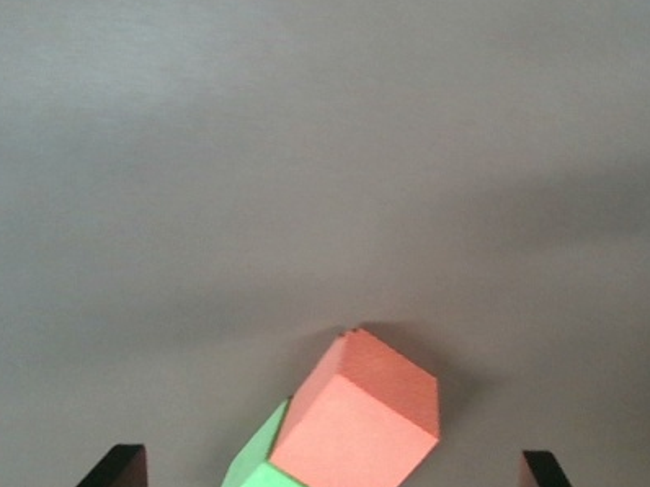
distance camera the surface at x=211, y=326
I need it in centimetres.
36
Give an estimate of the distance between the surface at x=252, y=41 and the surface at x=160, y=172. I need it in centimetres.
8
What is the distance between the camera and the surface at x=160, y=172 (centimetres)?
34
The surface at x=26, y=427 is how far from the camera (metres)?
0.41
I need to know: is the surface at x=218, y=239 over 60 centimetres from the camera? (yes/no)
No
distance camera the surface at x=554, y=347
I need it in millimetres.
334
